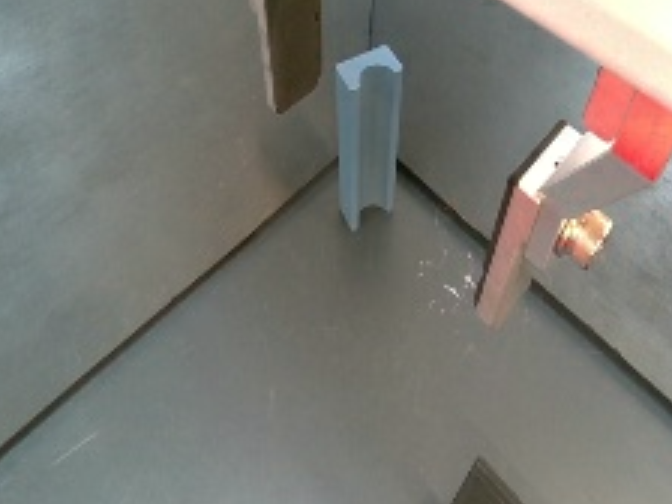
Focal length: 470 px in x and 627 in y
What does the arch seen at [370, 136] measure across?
I'd put it at 4.1 cm.
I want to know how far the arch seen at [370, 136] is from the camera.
34.5 cm from the camera.
